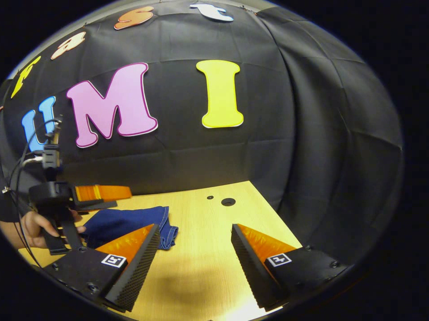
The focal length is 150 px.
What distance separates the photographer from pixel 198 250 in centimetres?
31.5

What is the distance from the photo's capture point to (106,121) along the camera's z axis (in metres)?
0.384

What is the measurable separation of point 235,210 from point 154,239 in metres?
0.397

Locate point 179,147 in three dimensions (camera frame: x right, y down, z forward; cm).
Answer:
(-12.5, -5.6, 50.0)

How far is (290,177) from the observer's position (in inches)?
26.19

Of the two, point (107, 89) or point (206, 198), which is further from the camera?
point (206, 198)

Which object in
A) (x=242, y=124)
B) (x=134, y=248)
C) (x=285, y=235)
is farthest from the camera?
(x=242, y=124)

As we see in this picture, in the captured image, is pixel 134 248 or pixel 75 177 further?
pixel 75 177

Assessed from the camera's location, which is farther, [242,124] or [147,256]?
[242,124]

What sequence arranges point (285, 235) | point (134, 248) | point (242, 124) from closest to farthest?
point (134, 248) → point (285, 235) → point (242, 124)

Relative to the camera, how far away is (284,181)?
70.5 cm

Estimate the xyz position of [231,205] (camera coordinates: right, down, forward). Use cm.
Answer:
(6.7, 18.4, 49.7)

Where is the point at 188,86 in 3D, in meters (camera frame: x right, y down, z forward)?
(-0.075, -0.280, 0.412)

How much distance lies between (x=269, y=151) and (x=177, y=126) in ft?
1.299

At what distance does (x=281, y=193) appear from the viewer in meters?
0.743

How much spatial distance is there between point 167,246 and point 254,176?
0.488 metres

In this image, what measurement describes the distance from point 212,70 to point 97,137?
506mm

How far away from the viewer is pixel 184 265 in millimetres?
265

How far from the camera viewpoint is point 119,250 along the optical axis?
0.070 metres

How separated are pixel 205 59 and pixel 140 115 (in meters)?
0.321

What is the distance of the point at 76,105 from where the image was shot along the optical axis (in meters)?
0.310

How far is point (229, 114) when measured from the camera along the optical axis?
19.28 inches

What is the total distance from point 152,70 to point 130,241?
1.686ft
